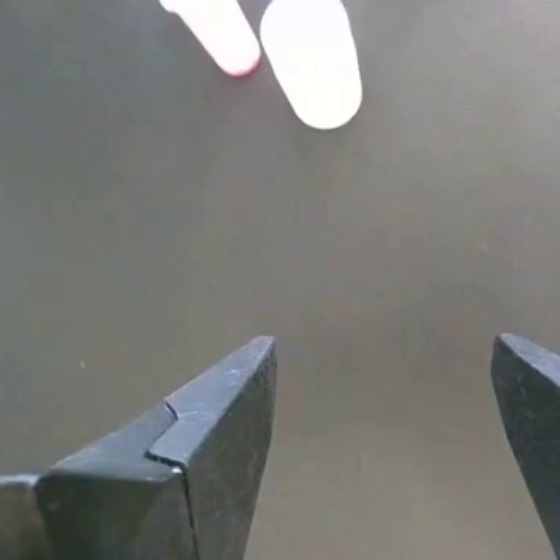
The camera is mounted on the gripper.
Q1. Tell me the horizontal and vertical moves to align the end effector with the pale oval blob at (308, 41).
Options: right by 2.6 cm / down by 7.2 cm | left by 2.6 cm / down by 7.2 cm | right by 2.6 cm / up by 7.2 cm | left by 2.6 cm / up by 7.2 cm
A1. left by 2.6 cm / up by 7.2 cm

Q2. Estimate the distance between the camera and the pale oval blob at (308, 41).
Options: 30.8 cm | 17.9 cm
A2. 17.9 cm

